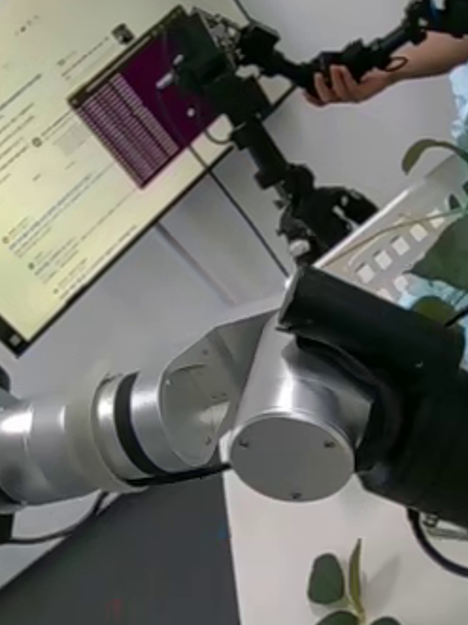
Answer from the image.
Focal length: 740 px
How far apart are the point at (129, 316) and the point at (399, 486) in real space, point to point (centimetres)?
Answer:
220.7
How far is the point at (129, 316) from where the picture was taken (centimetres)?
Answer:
255.1
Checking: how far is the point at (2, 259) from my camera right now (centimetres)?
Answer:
193.4
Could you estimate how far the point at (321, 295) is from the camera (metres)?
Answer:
0.375
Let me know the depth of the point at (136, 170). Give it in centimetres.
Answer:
207.5
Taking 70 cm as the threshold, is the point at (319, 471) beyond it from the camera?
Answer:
no
